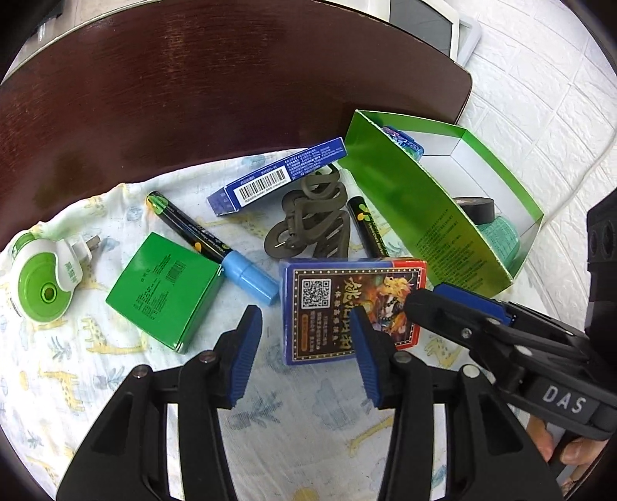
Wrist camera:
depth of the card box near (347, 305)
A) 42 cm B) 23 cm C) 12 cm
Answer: C) 12 cm
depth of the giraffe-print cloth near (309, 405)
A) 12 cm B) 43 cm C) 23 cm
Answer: A) 12 cm
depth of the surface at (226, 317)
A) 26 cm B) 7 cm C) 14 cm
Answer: C) 14 cm
